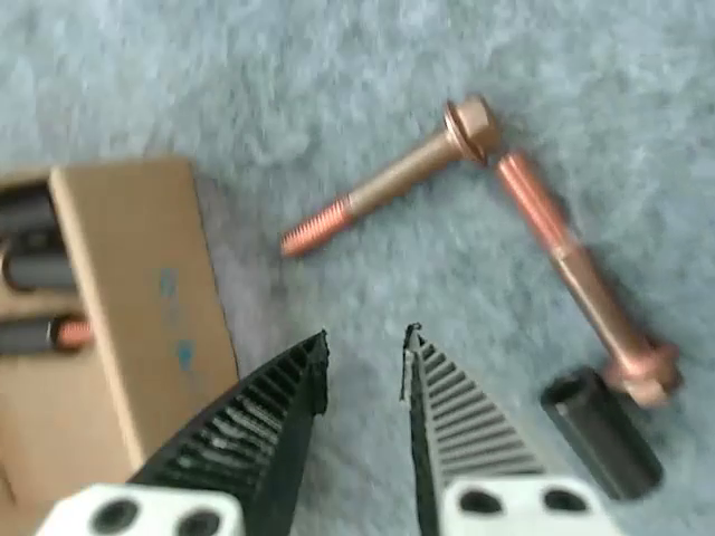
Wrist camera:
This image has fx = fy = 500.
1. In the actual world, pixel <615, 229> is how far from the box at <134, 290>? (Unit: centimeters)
That's roughly 13.4 centimeters.
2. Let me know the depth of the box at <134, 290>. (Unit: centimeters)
Around 14.4 centimeters.
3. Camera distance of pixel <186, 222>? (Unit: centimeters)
16.7 centimeters.
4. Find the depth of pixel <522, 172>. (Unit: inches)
Maybe 5.3 inches.
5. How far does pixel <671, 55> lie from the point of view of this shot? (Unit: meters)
Around 0.122 meters.
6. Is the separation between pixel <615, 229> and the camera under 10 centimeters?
no
